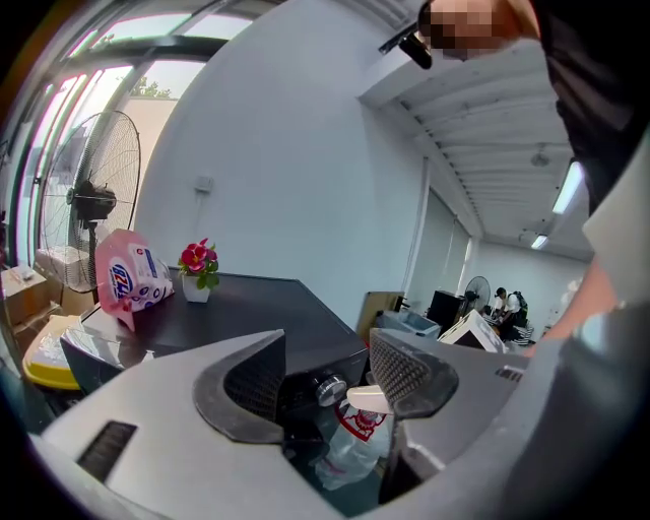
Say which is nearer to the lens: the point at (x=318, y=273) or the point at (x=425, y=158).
The point at (x=318, y=273).
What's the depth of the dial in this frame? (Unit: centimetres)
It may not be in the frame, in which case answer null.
Approx. 21.5 cm.
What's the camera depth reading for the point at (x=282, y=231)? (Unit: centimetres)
Approx. 91.8 cm.
